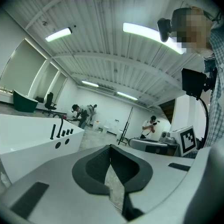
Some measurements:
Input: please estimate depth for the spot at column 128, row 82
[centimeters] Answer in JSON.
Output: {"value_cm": 301.5}
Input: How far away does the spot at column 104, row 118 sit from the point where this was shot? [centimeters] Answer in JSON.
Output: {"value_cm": 481.7}
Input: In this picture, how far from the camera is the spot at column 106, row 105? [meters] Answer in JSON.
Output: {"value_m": 4.884}
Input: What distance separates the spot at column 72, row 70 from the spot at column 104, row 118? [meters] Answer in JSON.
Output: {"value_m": 3.957}
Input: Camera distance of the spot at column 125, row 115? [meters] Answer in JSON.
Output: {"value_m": 4.765}
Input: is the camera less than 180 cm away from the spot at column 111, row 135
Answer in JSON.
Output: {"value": false}
